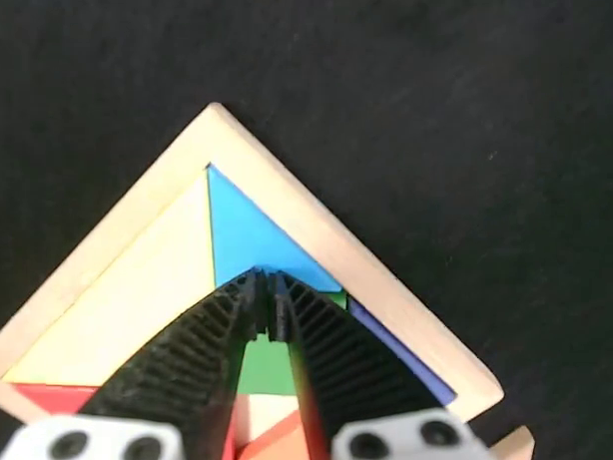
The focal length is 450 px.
> What's the camera depth reading for the wooden tray at <312, 230>? [millimeters]
129
> What's the camera depth reading for the spot at pixel <434, 203>? [millimeters]
128
> What's the camera depth reading for the light blue triangle at <244, 238>? [millimeters]
129
> What's the camera depth reading for the spot at pixel <555, 181>? [millimeters]
125
> What's the camera depth reading for the spot at pixel <283, 276>? [millimeters]
127
> What's the camera depth reading for the spot at pixel <576, 287>? [millimeters]
139
> Let me know the depth of the spot at pixel <380, 445>. [millimeters]
77
